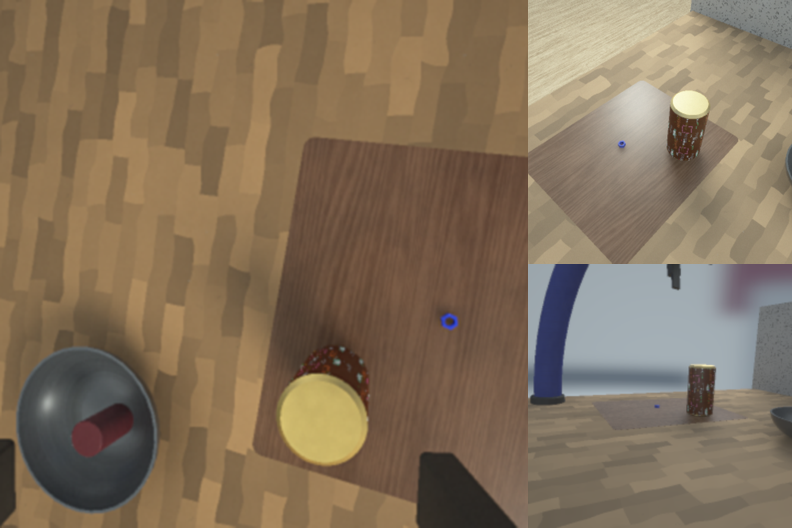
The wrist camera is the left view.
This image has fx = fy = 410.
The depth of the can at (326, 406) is 29.5 cm.
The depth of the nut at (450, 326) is 38.1 cm.
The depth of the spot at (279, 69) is 43.1 cm.
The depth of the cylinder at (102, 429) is 41.7 cm.
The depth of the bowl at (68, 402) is 48.6 cm.
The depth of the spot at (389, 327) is 40.2 cm.
